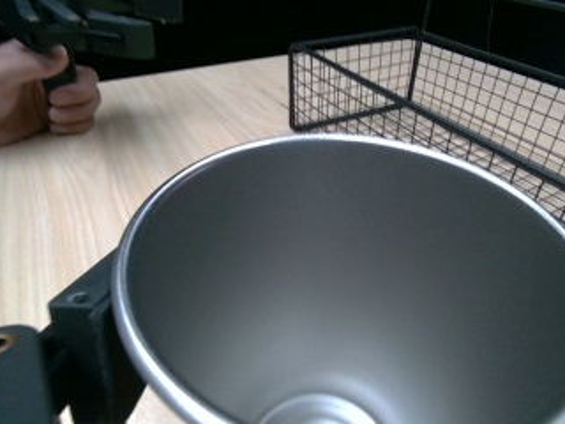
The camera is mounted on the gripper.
Find the distance between the surface at column 392, row 117 and the camera.
~15.3 inches
Can you see whether the surface at column 553, row 60 or the metal cup at pixel column 359, row 292 is farther from the camera?
The surface at column 553, row 60
Tell me the distance between the camera and the surface at column 521, row 39.
~54.6 inches
Tell me how far into the scene the surface at column 36, row 145 sits, measured from the camera.
~13.6 inches
What is the depth value of the surface at column 345, row 246?
~4.2 inches
